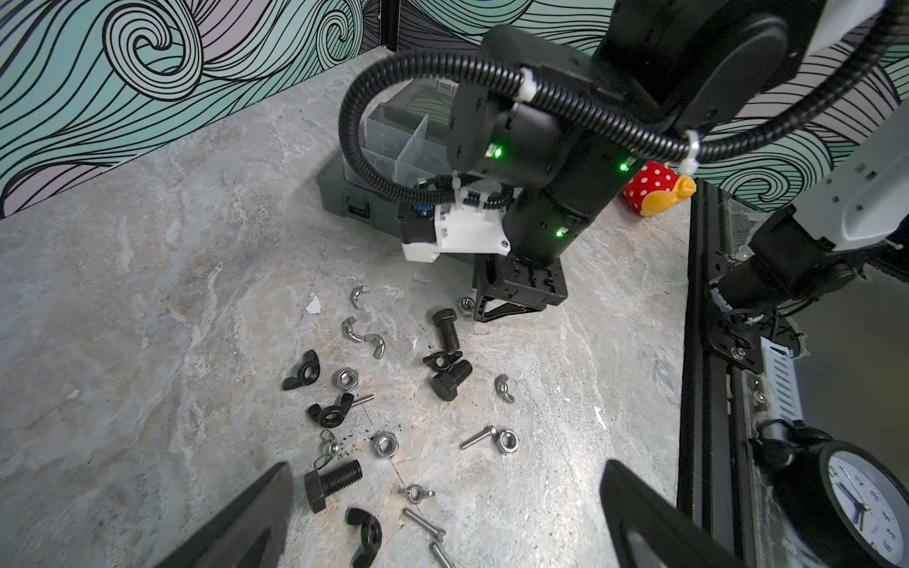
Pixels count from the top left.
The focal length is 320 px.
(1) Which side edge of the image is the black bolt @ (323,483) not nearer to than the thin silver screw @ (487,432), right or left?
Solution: right
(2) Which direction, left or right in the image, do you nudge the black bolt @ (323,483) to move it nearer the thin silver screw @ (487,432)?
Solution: right
